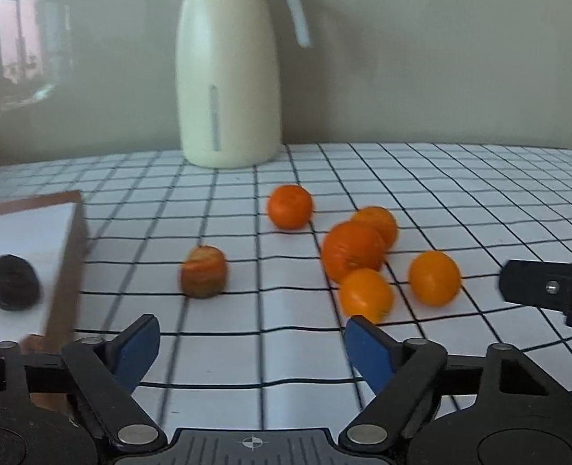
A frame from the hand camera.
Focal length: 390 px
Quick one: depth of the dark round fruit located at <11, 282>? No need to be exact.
Depth: 0.21 metres.
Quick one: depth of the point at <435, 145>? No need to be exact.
Depth: 0.57 metres.
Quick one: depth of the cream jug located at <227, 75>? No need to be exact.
Depth: 0.42 metres.
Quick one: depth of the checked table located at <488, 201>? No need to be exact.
Depth: 0.39 metres.
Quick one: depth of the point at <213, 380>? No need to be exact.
Depth: 0.18 metres.
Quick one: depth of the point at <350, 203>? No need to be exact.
Depth: 0.38 metres.
